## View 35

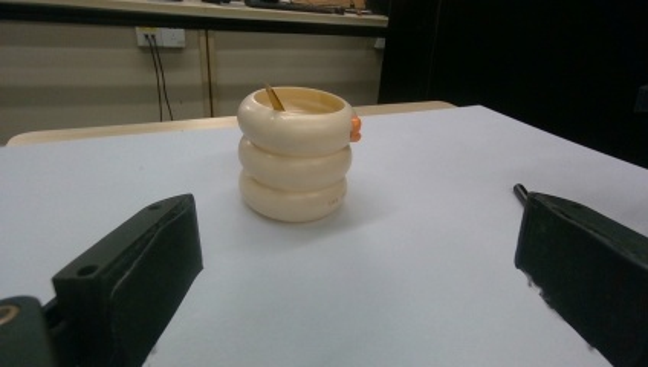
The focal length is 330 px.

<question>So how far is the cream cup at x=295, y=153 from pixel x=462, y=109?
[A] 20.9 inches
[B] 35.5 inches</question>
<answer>[A] 20.9 inches</answer>
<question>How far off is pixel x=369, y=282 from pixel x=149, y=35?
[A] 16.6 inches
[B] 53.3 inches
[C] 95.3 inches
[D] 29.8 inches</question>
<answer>[B] 53.3 inches</answer>
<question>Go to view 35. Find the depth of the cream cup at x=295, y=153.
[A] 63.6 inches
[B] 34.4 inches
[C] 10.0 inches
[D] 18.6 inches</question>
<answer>[C] 10.0 inches</answer>
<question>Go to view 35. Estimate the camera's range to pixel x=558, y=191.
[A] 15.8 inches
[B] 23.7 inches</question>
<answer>[A] 15.8 inches</answer>
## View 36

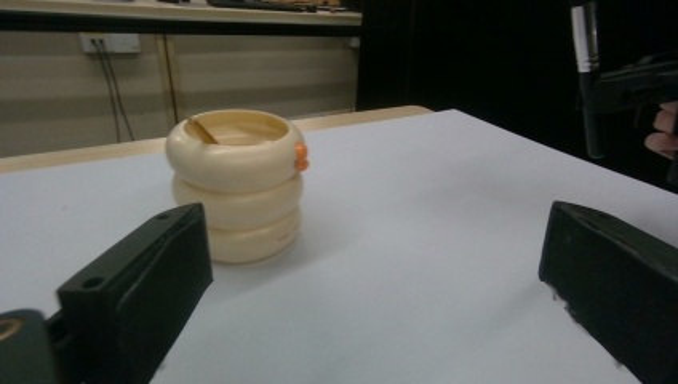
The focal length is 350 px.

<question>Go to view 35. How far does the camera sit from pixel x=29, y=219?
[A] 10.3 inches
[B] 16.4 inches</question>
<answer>[A] 10.3 inches</answer>
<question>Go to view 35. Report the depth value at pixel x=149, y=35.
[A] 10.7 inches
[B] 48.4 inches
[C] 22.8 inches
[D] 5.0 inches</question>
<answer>[B] 48.4 inches</answer>
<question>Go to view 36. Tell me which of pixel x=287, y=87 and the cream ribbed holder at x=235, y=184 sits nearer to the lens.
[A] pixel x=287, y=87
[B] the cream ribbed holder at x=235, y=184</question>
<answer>[B] the cream ribbed holder at x=235, y=184</answer>
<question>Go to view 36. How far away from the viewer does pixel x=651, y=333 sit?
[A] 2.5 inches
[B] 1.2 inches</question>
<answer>[A] 2.5 inches</answer>
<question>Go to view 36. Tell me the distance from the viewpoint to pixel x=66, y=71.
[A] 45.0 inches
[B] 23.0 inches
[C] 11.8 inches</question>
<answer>[A] 45.0 inches</answer>
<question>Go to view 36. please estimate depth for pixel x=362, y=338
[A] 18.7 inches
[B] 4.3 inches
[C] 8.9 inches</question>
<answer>[C] 8.9 inches</answer>
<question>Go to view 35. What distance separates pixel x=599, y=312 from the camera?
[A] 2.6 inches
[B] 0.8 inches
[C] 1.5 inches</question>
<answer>[A] 2.6 inches</answer>
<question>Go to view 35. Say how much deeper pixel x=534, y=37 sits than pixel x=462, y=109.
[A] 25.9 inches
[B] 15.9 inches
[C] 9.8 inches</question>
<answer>[B] 15.9 inches</answer>
